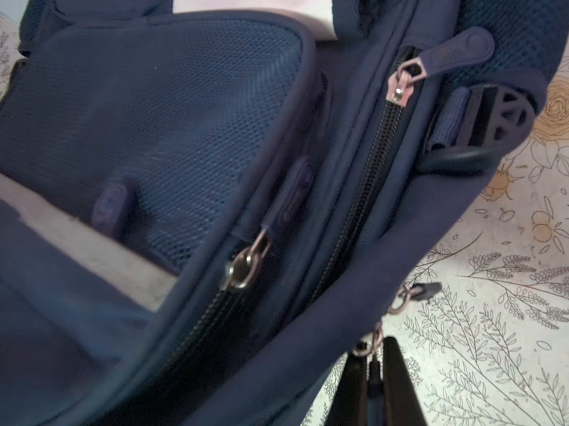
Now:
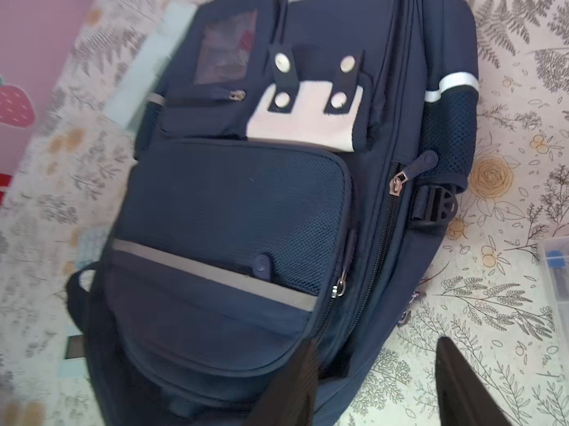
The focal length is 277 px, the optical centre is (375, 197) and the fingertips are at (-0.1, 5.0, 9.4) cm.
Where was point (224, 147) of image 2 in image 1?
[136, 26]
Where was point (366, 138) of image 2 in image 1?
[360, 11]
